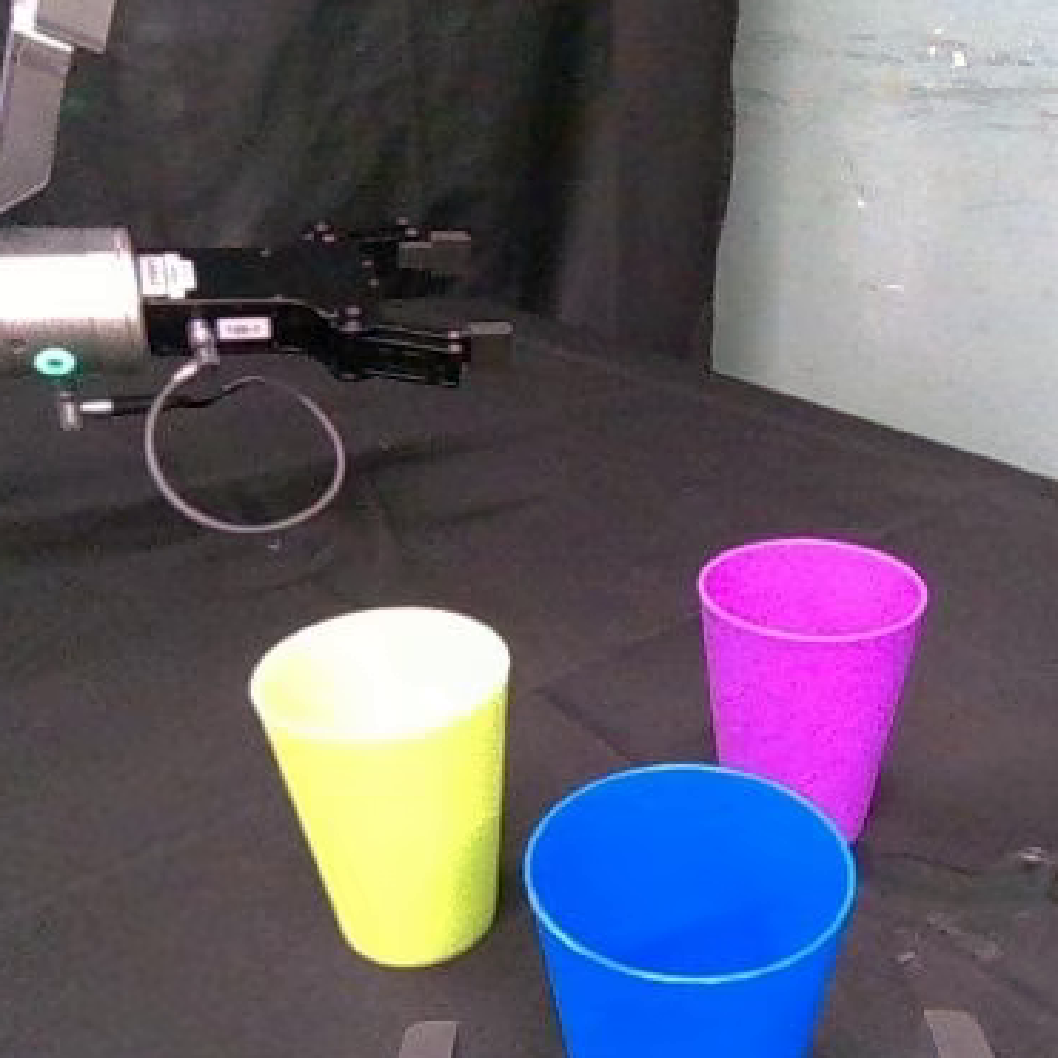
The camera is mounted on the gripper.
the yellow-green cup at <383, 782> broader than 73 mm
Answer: no
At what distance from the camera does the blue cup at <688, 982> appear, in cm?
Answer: 18.8 cm
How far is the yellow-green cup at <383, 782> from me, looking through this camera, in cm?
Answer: 26.1 cm
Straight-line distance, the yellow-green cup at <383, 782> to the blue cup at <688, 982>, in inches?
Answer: 4.0 in
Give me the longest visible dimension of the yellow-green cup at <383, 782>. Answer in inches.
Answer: 3.8 in
